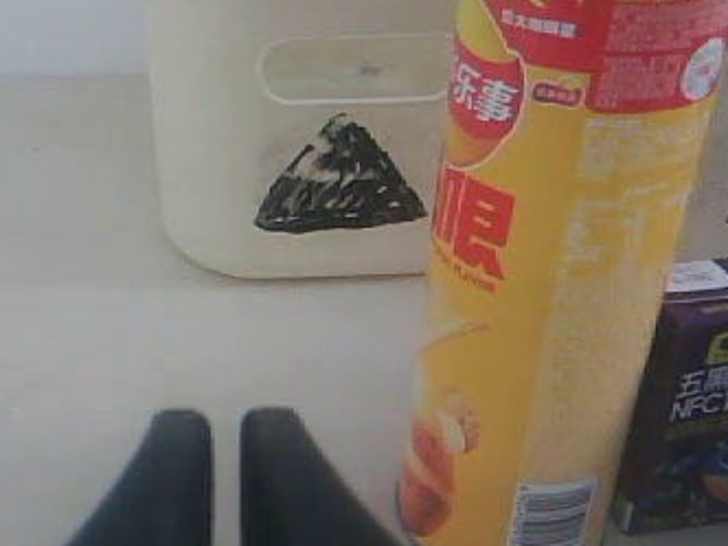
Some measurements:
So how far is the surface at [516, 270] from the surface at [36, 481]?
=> 19.1 centimetres
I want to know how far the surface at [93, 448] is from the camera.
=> 38.6 centimetres
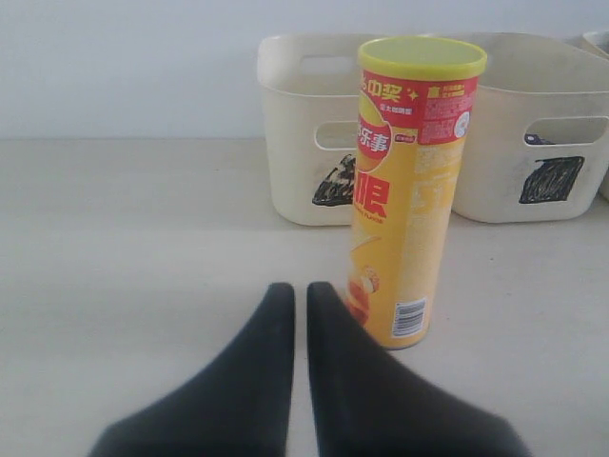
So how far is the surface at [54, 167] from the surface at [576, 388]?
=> 60.2 centimetres
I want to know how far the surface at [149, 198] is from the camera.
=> 53.5 centimetres
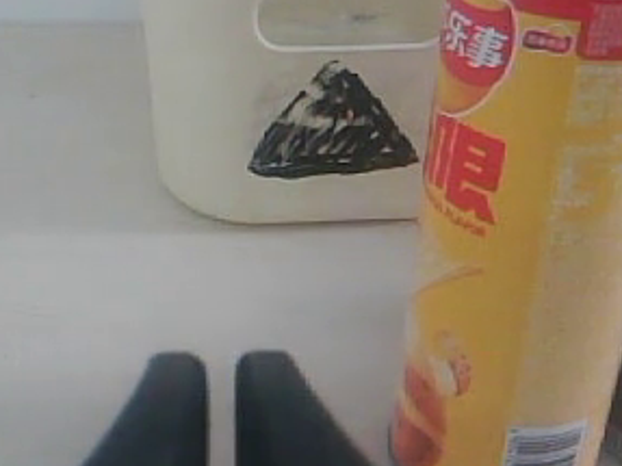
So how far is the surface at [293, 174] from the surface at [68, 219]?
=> 10.8 centimetres
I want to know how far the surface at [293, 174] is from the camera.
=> 46.5 centimetres
